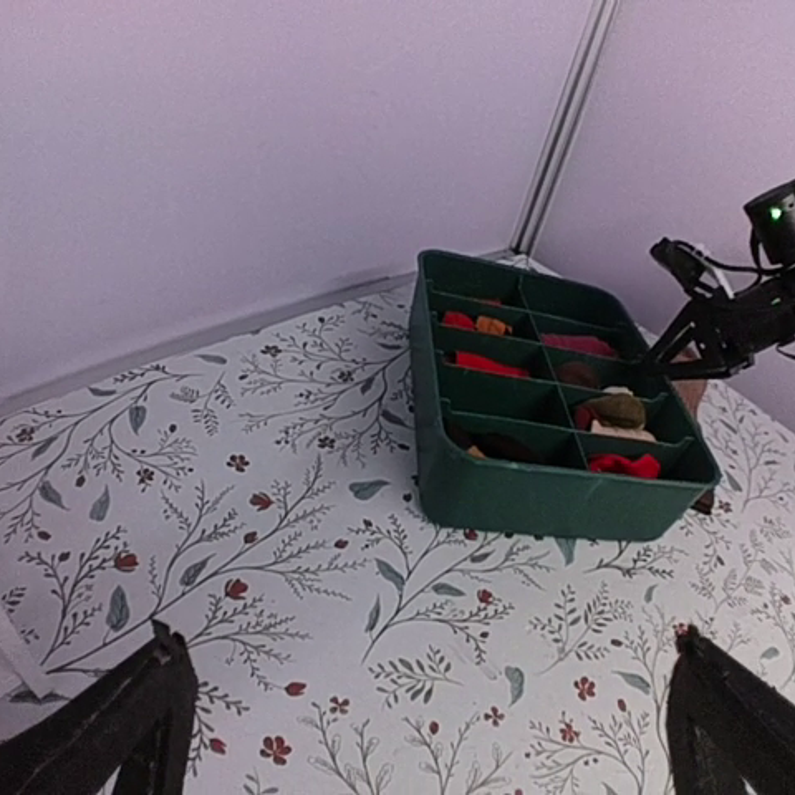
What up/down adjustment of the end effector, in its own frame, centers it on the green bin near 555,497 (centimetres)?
You'd move 15 centimetres down.
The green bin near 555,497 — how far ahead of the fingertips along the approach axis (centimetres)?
Roughly 25 centimetres.
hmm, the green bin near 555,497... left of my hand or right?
Right, as far as I can tell.
